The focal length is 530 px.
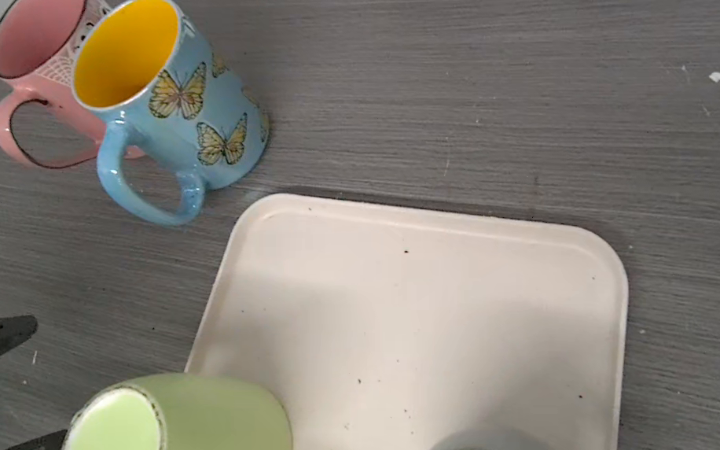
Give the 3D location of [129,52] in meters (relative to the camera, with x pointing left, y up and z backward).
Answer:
(0.163, 0.116, -0.389)

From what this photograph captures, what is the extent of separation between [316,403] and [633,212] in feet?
0.741

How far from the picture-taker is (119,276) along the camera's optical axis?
0.443 m

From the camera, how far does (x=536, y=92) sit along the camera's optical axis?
1.189ft

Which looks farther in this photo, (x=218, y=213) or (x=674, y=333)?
(x=218, y=213)

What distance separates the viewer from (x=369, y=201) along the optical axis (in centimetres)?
38.1

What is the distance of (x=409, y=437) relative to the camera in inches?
12.26

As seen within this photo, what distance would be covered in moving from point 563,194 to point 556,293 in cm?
6.2

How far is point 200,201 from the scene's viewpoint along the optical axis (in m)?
0.408

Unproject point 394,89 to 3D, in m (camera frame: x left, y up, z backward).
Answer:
(-0.027, 0.099, -0.410)

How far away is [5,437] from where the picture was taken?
1.396ft

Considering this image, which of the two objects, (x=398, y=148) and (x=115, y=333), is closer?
(x=398, y=148)

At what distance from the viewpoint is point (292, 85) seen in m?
0.450

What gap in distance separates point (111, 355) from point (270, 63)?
25.3 cm

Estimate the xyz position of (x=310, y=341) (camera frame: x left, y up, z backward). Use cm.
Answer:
(3.1, -7.2, -35.7)

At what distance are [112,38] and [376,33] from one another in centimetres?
19.5

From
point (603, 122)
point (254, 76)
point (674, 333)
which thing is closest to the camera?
point (674, 333)

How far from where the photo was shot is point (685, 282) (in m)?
0.285

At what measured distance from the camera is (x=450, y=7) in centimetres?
41.9

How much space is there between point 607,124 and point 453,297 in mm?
148

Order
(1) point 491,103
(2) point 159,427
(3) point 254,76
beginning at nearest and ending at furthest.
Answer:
(2) point 159,427
(1) point 491,103
(3) point 254,76

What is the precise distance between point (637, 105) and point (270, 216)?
0.875 feet

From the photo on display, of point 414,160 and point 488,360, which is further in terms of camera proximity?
point 414,160
